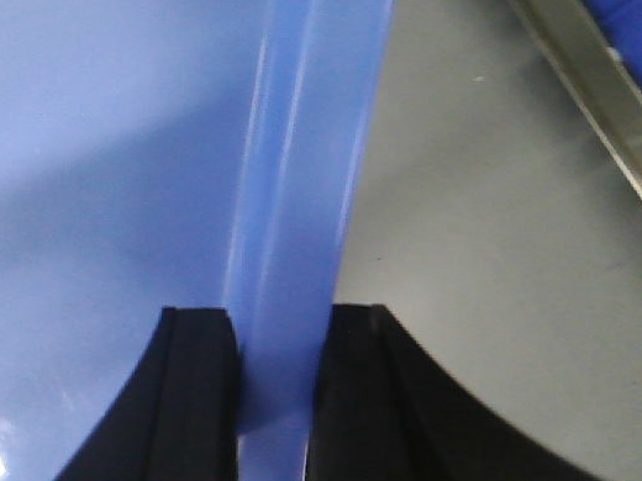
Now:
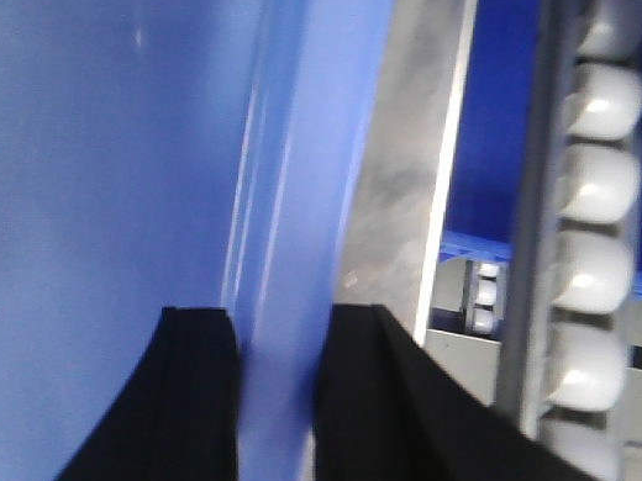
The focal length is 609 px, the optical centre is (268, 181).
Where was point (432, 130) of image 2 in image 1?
moved
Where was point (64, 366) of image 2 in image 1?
[64, 359]
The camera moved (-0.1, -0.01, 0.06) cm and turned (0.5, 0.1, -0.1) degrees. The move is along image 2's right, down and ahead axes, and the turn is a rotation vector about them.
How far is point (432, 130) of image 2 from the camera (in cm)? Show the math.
Same point in image 1: it moved, so can't triangulate
Estimated depth ≈ 23.1 cm
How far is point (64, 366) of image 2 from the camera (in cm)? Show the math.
Same point in image 1: (64, 359)
Lens distortion: small
Corrected for the turn = (64, 359) rotated by (-0.5, -0.1, 0.1) degrees = (62, 365)
Parallax in x = 62 - 64 = -2 px, too small to triangulate
Estimated depth ≈ 20.4 cm
